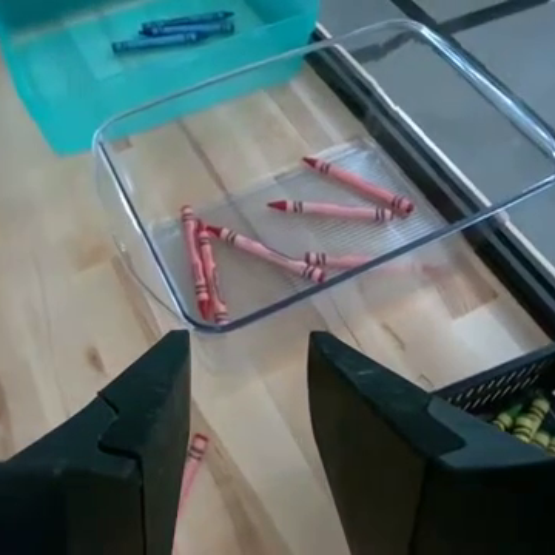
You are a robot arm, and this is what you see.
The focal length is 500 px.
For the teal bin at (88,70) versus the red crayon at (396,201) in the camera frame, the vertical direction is up.
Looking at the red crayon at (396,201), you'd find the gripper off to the left in this shot.
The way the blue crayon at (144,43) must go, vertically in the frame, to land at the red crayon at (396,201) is down.
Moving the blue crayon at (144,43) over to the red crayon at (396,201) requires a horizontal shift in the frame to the right.
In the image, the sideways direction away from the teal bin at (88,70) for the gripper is right.
